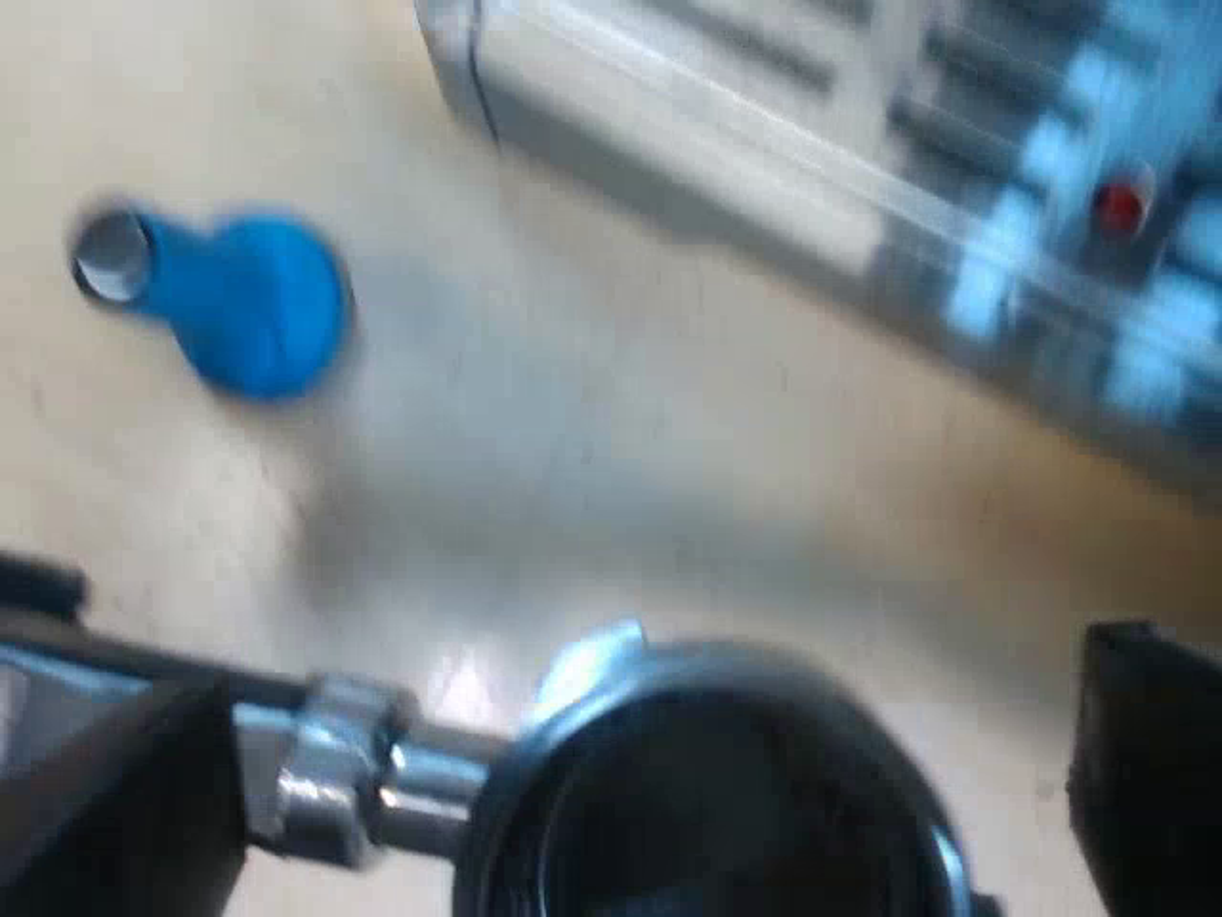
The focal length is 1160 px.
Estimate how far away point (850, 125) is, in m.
0.244
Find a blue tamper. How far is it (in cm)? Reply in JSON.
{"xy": [239, 297], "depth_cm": 29.8}
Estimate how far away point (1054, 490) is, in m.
0.286
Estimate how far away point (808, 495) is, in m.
0.300
